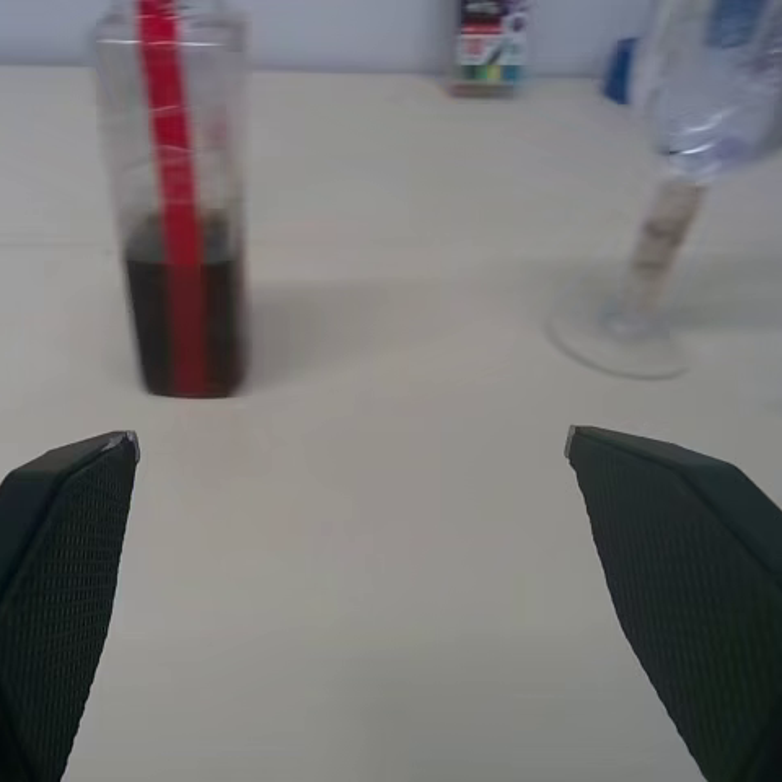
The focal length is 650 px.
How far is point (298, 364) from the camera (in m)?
0.297
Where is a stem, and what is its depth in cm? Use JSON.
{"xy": [680, 196], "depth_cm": 25.5}
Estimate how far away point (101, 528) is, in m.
0.084
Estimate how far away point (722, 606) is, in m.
0.067
